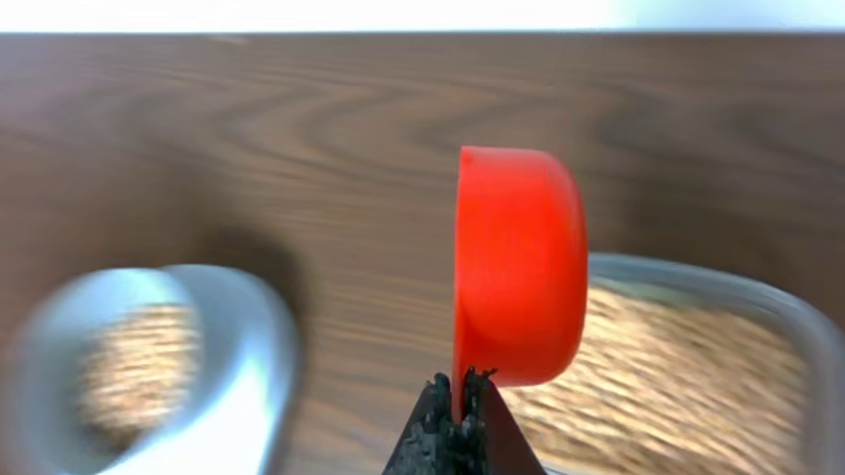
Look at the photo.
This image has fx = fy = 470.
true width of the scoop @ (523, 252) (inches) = 1.1
